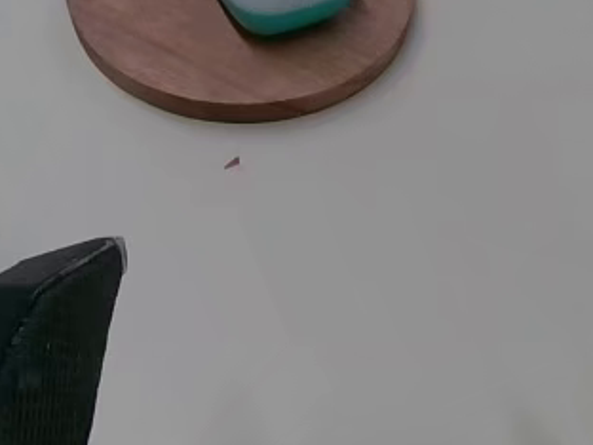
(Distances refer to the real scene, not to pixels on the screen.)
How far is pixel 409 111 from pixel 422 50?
0.032 metres

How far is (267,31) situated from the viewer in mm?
272

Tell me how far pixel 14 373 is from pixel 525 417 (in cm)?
17.2

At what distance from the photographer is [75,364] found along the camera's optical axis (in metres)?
0.084

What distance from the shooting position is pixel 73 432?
8.3 centimetres

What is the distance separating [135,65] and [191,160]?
4.2 cm

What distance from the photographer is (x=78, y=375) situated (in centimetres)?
8.6

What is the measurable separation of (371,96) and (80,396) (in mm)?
209

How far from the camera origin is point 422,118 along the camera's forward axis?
0.272m

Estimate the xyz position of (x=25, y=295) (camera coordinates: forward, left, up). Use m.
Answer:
(0.076, 0.027, -0.007)

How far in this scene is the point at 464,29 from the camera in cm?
29.8

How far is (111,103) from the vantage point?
10.54 inches

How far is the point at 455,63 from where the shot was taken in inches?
11.32

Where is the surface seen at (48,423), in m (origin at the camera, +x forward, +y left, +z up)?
(0.076, 0.025, -0.020)

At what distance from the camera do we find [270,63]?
272mm

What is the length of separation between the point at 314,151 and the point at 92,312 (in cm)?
17.8

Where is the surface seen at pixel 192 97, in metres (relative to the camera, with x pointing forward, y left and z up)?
(0.261, 0.036, 0.044)
